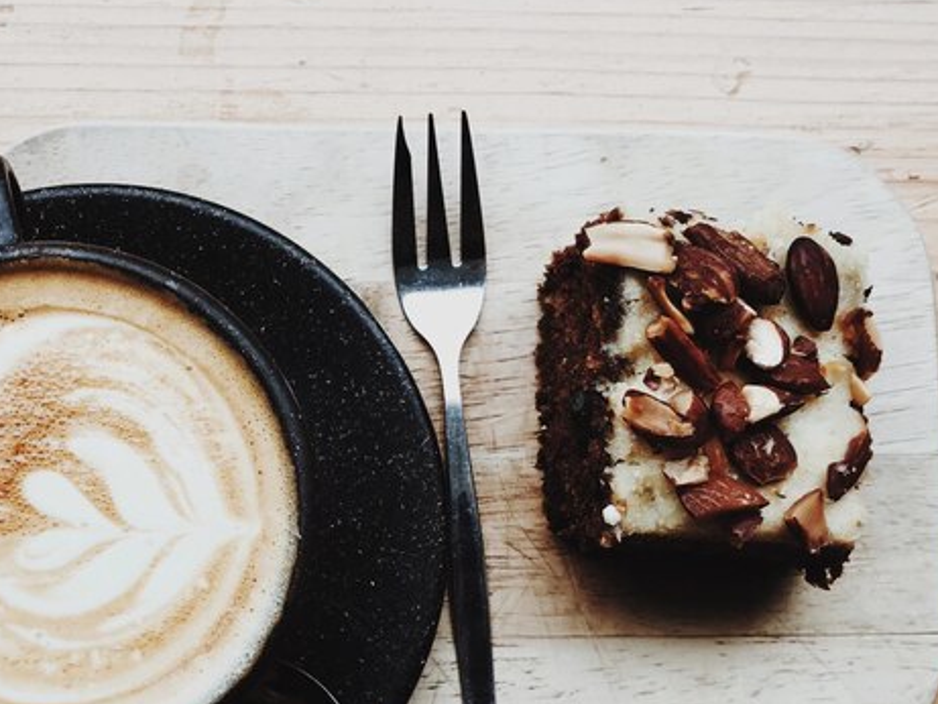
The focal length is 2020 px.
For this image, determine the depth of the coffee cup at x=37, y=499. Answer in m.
0.396 m from the camera.
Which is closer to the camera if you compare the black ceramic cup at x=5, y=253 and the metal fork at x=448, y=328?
The black ceramic cup, by the look of it.
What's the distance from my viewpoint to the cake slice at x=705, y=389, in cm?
About 43.6 cm from the camera.
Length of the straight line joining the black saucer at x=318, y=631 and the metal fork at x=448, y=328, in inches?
Around 3.1 in, point to point.
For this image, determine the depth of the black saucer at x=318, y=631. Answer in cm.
Around 43.1 cm.
